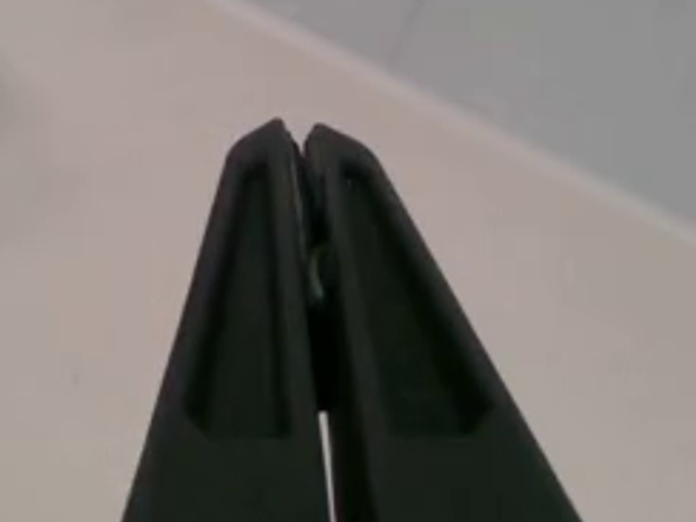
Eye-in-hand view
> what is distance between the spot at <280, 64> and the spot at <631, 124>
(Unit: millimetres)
285 mm
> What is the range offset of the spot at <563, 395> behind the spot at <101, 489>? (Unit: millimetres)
115 mm
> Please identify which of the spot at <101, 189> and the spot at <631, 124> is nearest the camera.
The spot at <101, 189>
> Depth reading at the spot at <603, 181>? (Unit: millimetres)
615 mm
